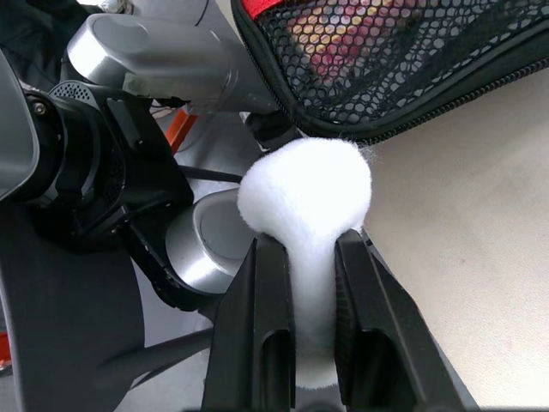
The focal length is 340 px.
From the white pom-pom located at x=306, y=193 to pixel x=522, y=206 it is 4.9 in.
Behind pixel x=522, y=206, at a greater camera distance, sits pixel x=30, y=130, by 1.5 in.
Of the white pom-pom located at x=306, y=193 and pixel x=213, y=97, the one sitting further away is pixel x=213, y=97.
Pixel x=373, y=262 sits 2.8 in from the camera.
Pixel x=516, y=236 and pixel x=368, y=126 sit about 3.3 in from each other.
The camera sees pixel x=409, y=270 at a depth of 6.3 in.
